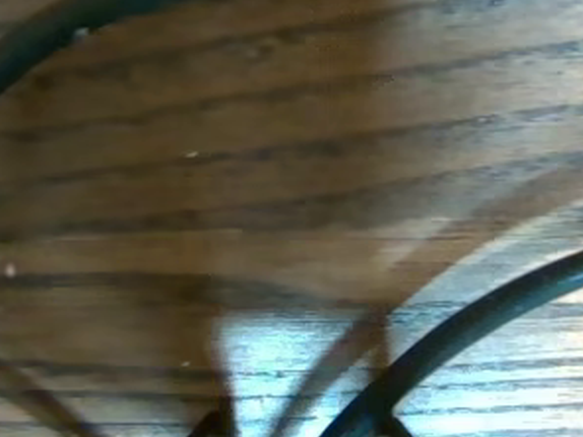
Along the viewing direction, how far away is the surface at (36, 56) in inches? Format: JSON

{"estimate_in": 2.7}

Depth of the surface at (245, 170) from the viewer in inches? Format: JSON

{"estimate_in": 3.0}

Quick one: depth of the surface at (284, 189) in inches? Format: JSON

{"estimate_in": 3.1}

